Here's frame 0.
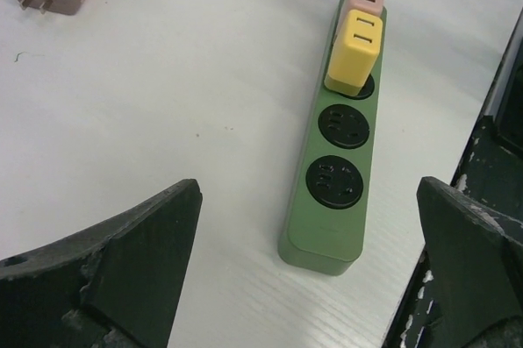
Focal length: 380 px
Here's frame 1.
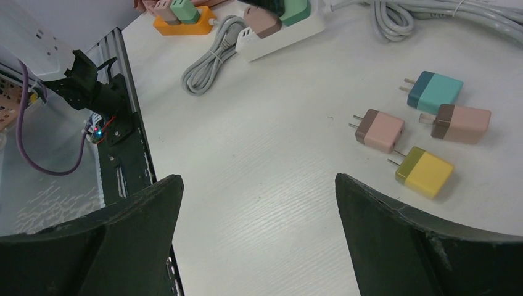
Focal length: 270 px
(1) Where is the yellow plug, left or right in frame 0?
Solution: right
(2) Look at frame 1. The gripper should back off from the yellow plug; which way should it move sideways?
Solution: left
